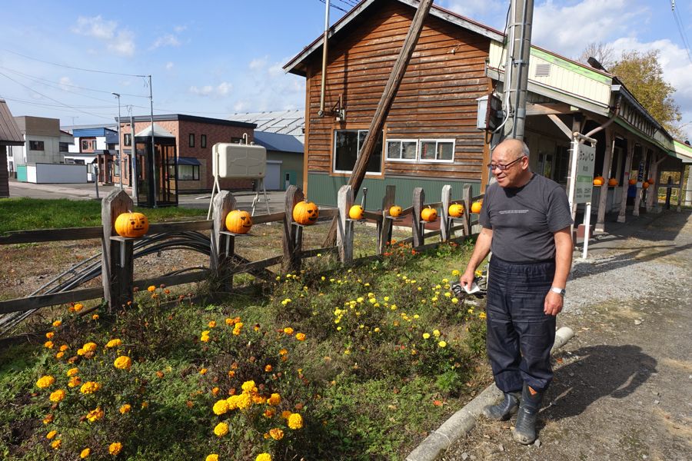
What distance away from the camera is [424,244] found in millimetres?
9148

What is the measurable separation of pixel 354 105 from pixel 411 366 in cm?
1237

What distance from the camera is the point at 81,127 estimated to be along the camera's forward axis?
52.7 m

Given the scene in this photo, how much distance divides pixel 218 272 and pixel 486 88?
10.1m

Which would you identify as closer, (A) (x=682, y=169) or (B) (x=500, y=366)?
(B) (x=500, y=366)

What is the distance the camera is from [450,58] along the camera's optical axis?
13336mm

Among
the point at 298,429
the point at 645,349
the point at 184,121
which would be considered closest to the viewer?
the point at 298,429

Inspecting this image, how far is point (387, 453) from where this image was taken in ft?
9.76

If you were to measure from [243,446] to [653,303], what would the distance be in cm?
661

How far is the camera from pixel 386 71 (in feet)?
47.3

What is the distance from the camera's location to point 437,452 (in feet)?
9.81

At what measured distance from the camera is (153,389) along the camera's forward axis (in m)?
3.47

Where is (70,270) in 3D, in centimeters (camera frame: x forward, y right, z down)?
(446, -266, 38)

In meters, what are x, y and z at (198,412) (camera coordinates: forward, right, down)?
(3.16, -1.01, 1.25)

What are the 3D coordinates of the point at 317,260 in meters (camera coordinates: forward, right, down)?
(6.51, -0.41, 0.43)

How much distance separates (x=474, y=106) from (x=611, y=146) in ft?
12.9

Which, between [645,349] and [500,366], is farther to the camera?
[645,349]

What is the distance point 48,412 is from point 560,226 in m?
3.69

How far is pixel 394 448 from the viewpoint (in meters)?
3.03

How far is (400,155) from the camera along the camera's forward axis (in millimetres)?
14484

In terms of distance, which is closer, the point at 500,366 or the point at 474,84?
the point at 500,366

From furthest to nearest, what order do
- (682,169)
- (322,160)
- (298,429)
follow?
(682,169) → (322,160) → (298,429)

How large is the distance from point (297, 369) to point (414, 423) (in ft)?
3.26
